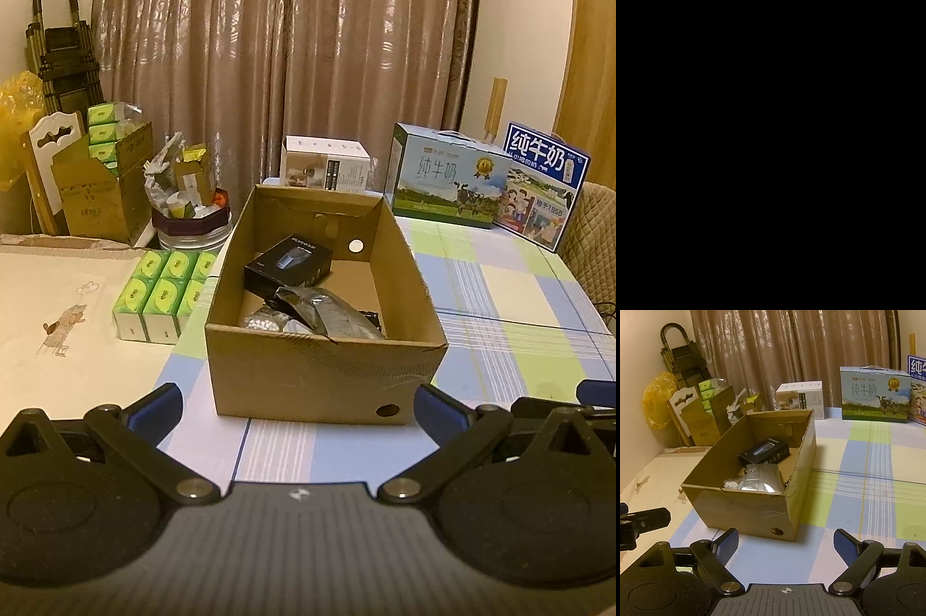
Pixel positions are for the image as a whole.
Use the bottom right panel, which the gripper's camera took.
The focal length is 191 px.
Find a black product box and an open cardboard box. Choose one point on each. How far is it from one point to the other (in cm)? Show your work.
Black product box: pixel (764, 453), depth ≈ 51.2 cm
Open cardboard box: pixel (745, 510), depth ≈ 31.7 cm
Offset in the image plane ≈ 13.1 cm
Depth offset = 51.2 - 31.7 = 19.5 cm
Distance = √(offset in the image plane² + depth offset²) = √(13.1² + 19.5²) = 23.5 cm
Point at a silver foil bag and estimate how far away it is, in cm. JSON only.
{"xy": [761, 479], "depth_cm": 36.9}
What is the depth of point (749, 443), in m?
0.591
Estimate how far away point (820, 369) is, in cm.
139.0
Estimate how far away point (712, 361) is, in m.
1.581
